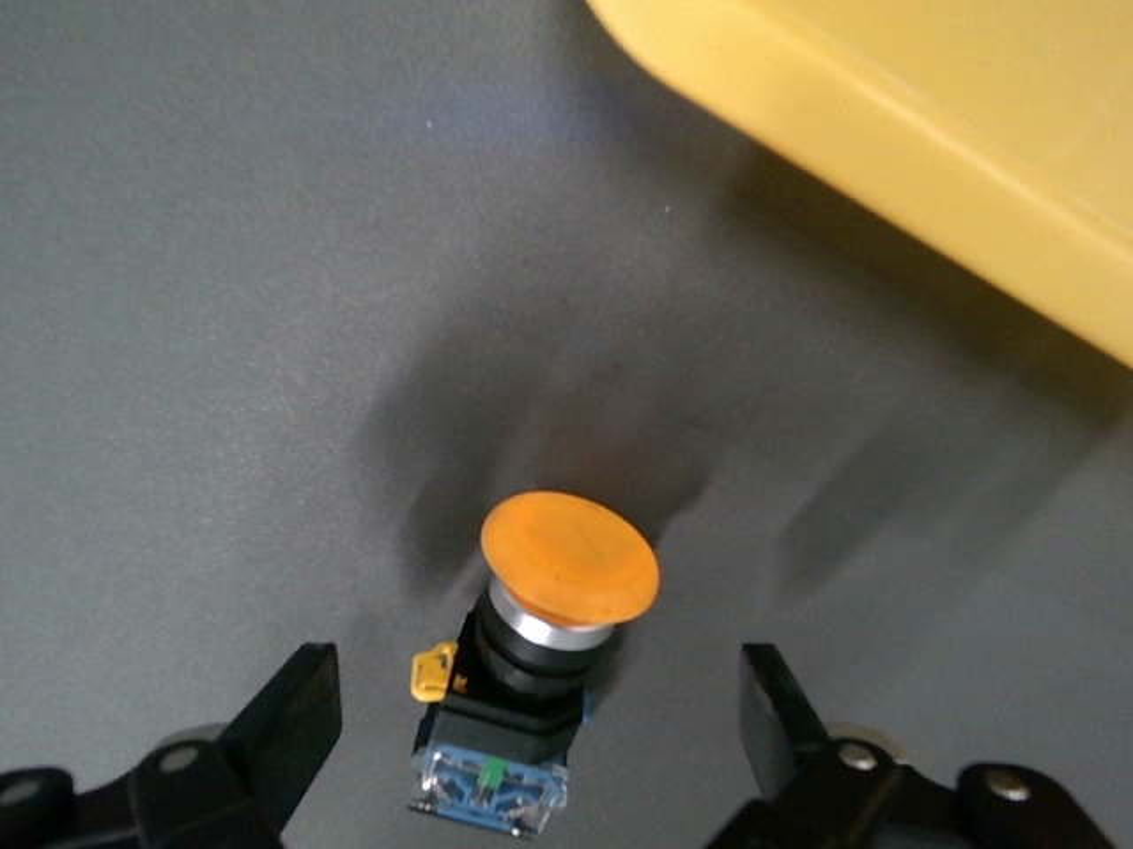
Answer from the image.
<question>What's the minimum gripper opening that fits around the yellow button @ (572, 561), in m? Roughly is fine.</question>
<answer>0.04 m</answer>
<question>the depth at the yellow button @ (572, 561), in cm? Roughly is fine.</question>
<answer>14 cm</answer>
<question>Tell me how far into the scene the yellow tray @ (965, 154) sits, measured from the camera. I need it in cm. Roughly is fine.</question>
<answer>11 cm</answer>
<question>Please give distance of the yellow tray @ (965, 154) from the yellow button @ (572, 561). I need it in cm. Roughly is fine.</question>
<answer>10 cm</answer>
